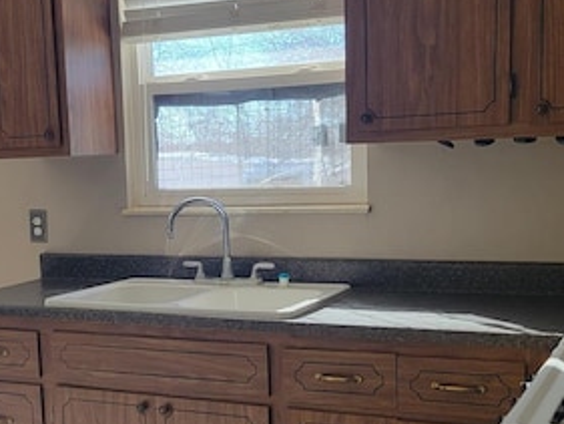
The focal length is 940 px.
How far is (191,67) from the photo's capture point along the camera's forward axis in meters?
3.23

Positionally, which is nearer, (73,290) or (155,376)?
(155,376)

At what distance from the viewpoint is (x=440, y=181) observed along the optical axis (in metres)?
2.88

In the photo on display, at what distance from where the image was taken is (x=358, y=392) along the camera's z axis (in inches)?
94.5

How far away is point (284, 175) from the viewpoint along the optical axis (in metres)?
3.15

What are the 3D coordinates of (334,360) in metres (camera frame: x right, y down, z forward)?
(0.13, 0.38, 2.43)

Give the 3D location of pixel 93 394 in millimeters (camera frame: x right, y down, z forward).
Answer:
(-558, 541, 2715)

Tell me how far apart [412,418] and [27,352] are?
120 centimetres

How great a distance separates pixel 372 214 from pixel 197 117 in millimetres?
712

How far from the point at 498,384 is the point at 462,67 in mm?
833

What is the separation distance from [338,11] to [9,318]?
138cm

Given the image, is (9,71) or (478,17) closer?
(478,17)

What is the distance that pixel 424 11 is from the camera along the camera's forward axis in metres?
2.57

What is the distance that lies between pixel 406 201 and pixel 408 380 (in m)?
0.73

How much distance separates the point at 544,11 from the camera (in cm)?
247

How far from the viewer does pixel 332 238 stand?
303 cm

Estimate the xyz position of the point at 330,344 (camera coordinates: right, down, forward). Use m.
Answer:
(0.12, 0.34, 2.42)

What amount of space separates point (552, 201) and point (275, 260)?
0.86 meters

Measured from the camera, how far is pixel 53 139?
3.05m

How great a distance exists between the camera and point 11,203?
11.5 feet

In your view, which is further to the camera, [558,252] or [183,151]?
[183,151]
